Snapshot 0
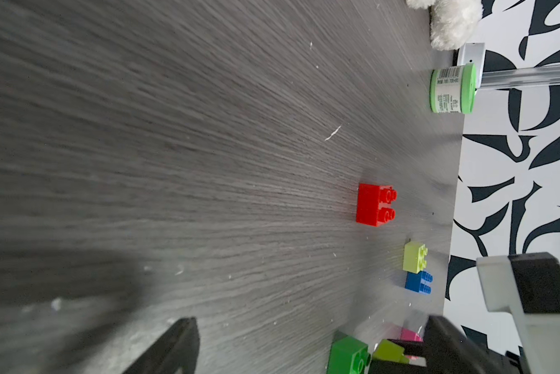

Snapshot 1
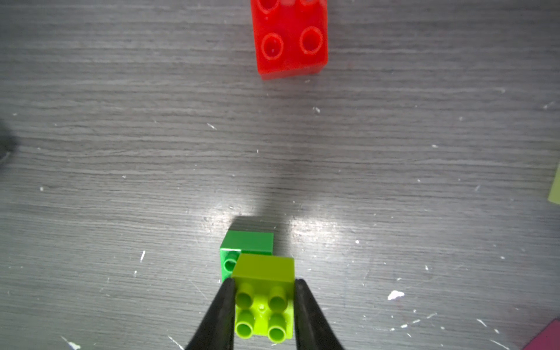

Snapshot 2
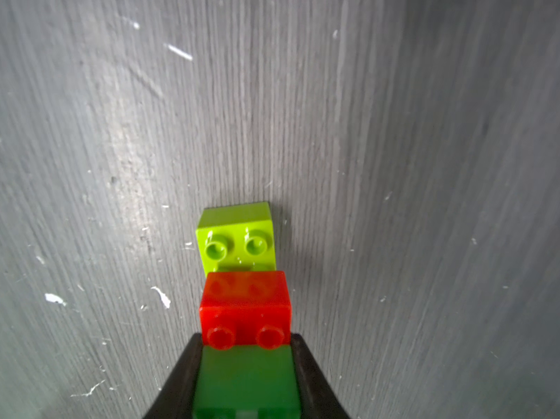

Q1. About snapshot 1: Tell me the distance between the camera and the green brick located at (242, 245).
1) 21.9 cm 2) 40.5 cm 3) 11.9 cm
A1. 3)

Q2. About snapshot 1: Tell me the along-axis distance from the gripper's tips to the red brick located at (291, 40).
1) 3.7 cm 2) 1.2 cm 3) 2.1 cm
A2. 1)

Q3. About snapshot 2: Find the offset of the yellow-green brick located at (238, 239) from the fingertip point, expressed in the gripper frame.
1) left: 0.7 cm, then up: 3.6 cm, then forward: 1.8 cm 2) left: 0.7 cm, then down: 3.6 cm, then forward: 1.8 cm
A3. 1)

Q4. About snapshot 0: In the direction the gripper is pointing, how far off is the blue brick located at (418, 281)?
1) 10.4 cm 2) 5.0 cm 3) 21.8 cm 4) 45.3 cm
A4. 3)

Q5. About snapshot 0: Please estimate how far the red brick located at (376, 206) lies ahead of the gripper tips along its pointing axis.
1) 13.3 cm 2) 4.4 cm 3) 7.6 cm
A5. 1)

